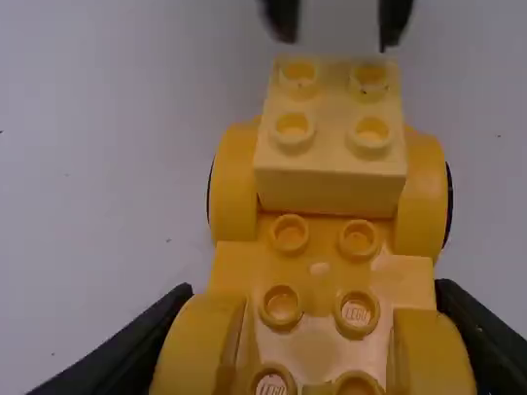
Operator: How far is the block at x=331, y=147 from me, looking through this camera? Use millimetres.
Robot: Looks like 82 mm.
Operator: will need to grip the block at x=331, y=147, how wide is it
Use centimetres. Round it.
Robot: About 3 cm across.
